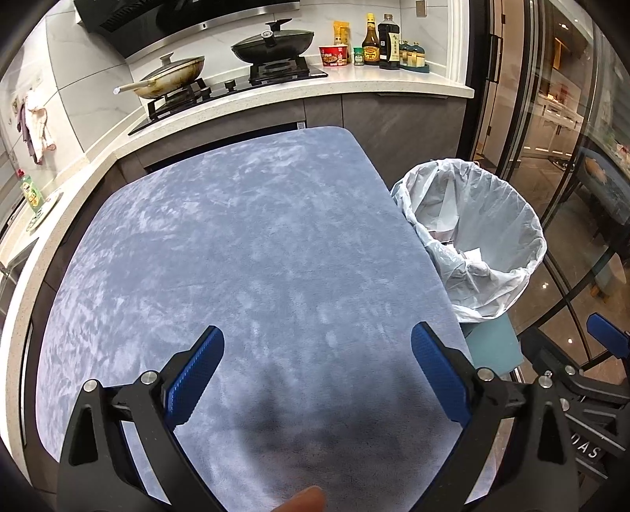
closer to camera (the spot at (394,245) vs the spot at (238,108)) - The spot at (394,245)
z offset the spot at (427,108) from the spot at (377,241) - 41.3 centimeters
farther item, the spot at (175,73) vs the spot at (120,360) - The spot at (175,73)
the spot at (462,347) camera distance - 18.0 centimeters
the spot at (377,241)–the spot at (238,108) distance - 60.4 centimeters
